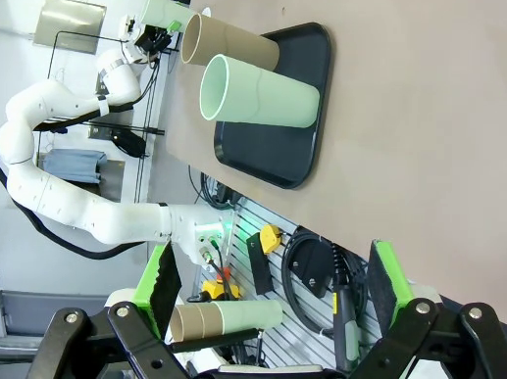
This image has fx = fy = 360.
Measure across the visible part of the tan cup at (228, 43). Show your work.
Real size ≈ 16.9 cm
Endpoints: (183, 37), (279, 51)
Size in the image = √((279 - 183)² + (51 - 37)²) = 97 px
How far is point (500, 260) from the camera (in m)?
0.27
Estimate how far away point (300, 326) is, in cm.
71.2
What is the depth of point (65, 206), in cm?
81.2
